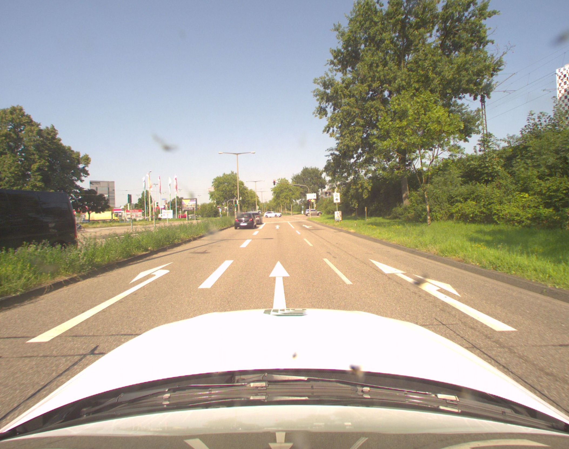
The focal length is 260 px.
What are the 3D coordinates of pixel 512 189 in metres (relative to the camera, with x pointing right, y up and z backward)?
(11.69, 1.81, -13.52)

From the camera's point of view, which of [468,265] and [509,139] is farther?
[509,139]

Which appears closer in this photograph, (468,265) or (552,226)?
(468,265)

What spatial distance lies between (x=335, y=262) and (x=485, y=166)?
16340 mm

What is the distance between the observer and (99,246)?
701cm

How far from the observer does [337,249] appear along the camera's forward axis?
33.5 feet

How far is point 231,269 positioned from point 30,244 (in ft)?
15.1

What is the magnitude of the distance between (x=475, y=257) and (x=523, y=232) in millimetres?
5291

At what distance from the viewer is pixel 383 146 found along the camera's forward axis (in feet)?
46.1

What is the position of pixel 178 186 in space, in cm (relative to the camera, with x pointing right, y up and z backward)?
(-2726, 974, -6668)

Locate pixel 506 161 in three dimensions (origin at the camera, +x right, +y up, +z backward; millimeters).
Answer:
(15406, 4316, -18117)

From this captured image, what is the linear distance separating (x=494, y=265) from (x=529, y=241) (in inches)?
157

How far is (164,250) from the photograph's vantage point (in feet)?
34.5

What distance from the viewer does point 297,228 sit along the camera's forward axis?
76.1ft

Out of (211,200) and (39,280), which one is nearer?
(39,280)

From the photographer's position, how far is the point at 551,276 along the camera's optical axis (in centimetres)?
488

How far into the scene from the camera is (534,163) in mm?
15099

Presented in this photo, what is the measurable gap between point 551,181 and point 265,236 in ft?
44.5

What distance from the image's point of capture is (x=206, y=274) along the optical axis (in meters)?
6.64

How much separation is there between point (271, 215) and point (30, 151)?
46.8m

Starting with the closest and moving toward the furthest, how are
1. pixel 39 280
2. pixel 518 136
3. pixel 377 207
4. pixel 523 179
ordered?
pixel 39 280 → pixel 523 179 → pixel 518 136 → pixel 377 207

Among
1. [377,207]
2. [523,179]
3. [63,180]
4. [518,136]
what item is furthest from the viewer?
[63,180]

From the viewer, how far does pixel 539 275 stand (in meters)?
5.04
